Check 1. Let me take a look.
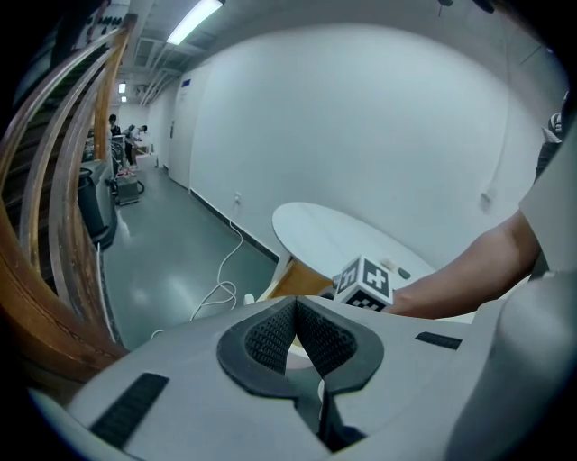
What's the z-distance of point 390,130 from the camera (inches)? 22.0 in
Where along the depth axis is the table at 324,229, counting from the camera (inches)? 20.7 in
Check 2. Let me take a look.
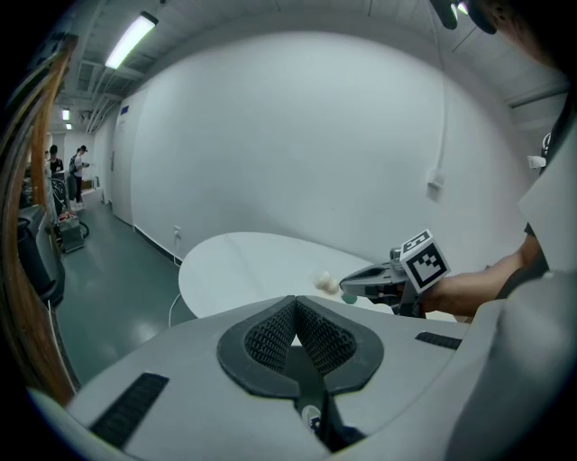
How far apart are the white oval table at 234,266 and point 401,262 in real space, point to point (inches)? 17.3 in
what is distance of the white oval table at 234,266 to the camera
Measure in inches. 16.6 in
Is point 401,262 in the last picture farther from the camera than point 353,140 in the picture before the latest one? no
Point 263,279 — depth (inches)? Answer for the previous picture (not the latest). 43.8 in
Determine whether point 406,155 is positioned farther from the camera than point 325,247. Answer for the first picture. yes
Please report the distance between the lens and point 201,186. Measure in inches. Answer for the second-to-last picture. 64.8 in
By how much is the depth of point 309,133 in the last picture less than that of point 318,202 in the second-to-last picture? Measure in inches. 11.3 in
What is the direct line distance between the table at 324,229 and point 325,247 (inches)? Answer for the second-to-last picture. 4.8 in
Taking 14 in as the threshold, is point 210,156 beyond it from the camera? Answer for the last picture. yes
